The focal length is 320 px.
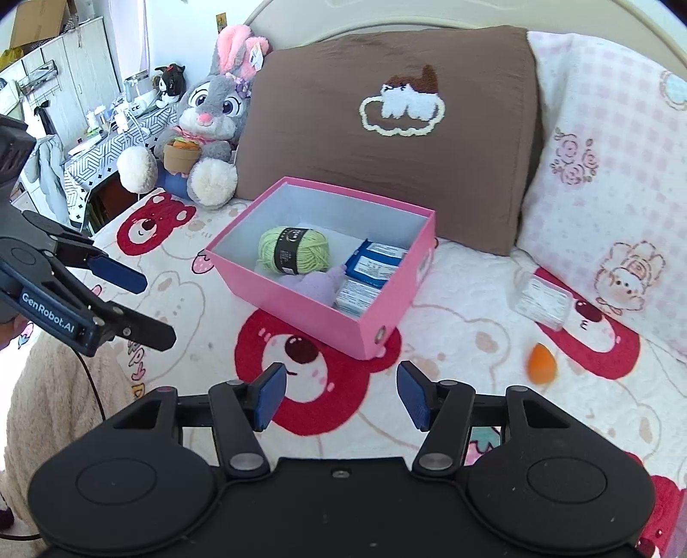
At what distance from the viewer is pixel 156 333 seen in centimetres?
17.3

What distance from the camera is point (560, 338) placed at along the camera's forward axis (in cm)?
37.8

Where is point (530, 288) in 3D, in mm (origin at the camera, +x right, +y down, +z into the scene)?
(277, -13, 411)

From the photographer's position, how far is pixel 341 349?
1.405ft

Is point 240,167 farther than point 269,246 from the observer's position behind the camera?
Yes

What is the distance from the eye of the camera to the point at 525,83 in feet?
1.005

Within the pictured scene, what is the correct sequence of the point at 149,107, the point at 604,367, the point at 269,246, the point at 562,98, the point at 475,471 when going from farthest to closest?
the point at 149,107
the point at 269,246
the point at 604,367
the point at 562,98
the point at 475,471

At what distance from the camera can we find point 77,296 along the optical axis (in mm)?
127

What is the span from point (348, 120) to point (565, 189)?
0.366 metres

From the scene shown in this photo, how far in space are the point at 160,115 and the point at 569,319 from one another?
5.103ft

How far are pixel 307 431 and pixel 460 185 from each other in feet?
1.323

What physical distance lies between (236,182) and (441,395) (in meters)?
0.720

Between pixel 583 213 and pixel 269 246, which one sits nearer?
pixel 583 213

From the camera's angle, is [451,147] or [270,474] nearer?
[270,474]

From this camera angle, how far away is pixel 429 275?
0.491 meters

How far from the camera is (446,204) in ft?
1.532

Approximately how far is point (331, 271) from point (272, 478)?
16.96 inches

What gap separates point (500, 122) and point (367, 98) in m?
0.222

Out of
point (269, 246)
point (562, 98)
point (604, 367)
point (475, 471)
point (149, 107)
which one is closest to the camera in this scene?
point (475, 471)

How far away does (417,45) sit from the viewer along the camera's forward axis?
1.220 feet

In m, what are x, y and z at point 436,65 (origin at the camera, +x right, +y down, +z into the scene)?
(0.140, -0.340, 0.361)

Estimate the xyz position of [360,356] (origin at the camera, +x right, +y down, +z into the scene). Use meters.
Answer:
(0.025, 0.076, 0.408)

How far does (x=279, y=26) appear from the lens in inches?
22.30
